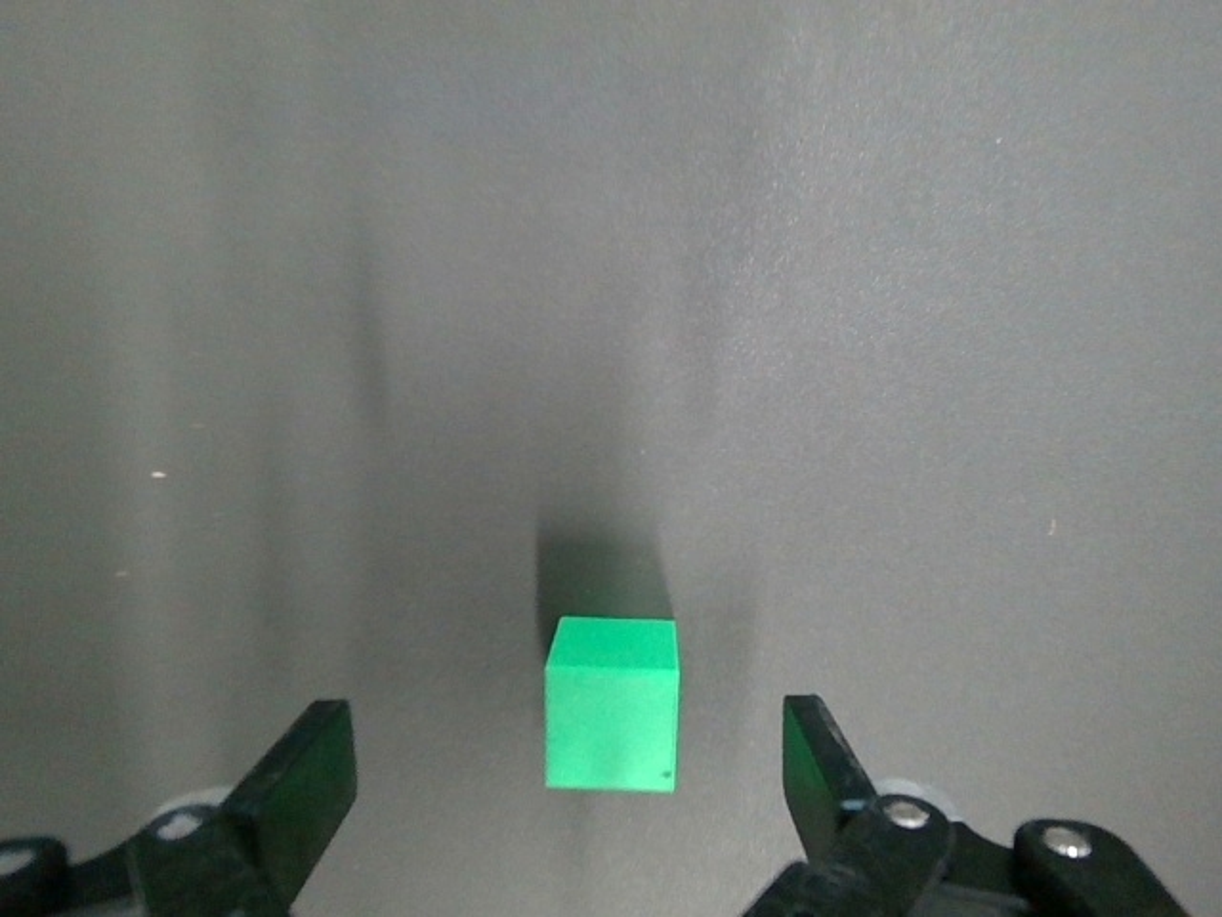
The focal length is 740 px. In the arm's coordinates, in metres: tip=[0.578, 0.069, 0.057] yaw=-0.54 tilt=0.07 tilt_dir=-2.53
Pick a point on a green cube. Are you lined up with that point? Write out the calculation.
Green cube: pixel (611, 705)
Going straight down, the gripper lands at: (581, 686)
Offset right in the image ≈ 0.008 m
Offset up in the image ≈ -0.006 m
Image right, in the arm's axes = (cos(yaw), sin(yaw)) = (cos(-0.54), sin(-0.54)) = (0.858, -0.514)
Image up, in the arm's axes = (-sin(yaw), cos(yaw)) = (0.514, 0.858)
Move = offset right × image right + offset up × image up = 0.008 × (0.858, -0.514) + (-0.006) × (0.514, 0.858) = (0.004, -0.009) m
Goal = tip + move = (0.578, 0.069) + (0.004, -0.009) = (0.582, 0.060) m
Length of the move = √(0.004² + (-0.009)²) = 0.010 m
Lined up (within 0.02 m)? 0.010 < 0.02, so yes
